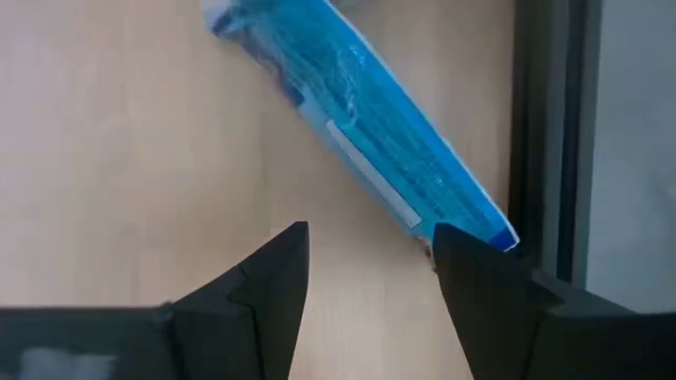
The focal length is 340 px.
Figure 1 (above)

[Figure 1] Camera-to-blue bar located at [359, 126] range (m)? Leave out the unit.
0.107
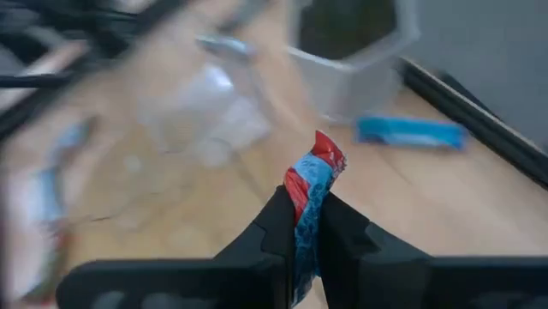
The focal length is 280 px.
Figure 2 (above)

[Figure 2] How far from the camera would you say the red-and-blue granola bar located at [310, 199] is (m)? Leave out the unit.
0.088
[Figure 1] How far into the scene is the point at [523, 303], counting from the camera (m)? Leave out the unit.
0.062
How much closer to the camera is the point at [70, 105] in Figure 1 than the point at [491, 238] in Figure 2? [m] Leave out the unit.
0.174
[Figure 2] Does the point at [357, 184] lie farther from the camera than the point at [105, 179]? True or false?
False.
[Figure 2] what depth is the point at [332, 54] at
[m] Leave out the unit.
0.296
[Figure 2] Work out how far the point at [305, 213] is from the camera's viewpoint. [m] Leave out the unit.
0.086
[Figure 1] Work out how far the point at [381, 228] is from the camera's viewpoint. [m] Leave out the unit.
0.138
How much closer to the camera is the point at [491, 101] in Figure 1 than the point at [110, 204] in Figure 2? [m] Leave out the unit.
0.338
